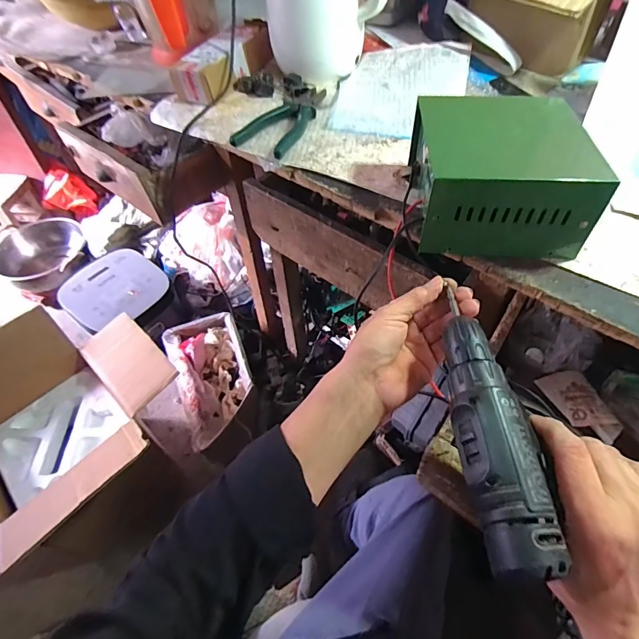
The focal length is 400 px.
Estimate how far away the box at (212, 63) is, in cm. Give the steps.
Edges: (175, 94), (268, 32)
True size parallel to the image plane ~ 20.2 cm
Apparent size = sqrt((268 - 175)**2 + (94 - 32)**2) = 112 px
Depth = focal length * true size / apparent size = 400 * 20.2 / 112 = 72.1 cm
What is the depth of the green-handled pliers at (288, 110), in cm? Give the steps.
Edges: (233, 146), (314, 88)
True size parallel to the image plane ~ 15.7 cm
Apparent size = sqrt((314 - 233)**2 + (146 - 88)**2) = 100 px
Depth = focal length * true size / apparent size = 400 * 15.7 / 100 = 62.8 cm
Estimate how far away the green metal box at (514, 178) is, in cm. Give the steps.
Edges: (411, 180), (619, 180)
True size parallel to the image plane ~ 23.8 cm
Apparent size = 619 - 411 = 208 px
Depth = focal length * true size / apparent size = 400 * 23.8 / 208 = 45.8 cm
